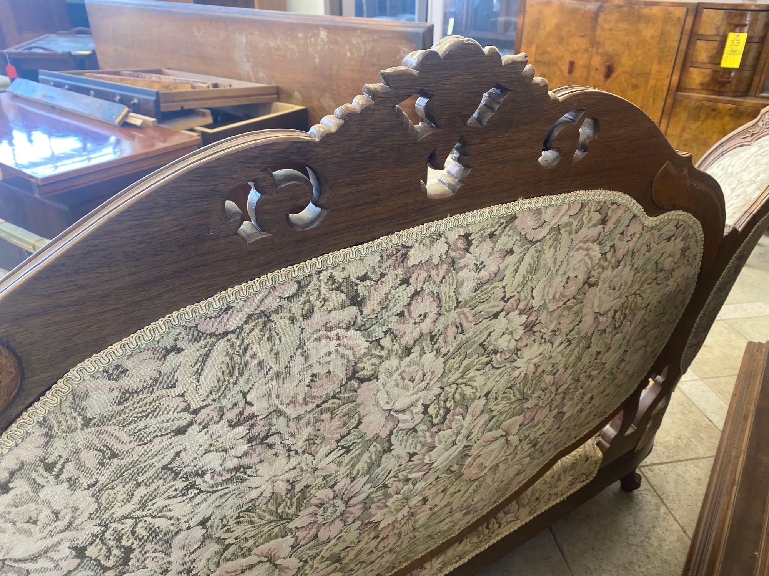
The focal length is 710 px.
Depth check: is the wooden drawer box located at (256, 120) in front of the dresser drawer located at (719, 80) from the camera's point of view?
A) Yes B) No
A)
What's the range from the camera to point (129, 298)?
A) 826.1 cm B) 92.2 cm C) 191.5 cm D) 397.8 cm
B)
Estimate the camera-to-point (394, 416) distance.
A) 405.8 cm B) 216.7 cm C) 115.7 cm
C)
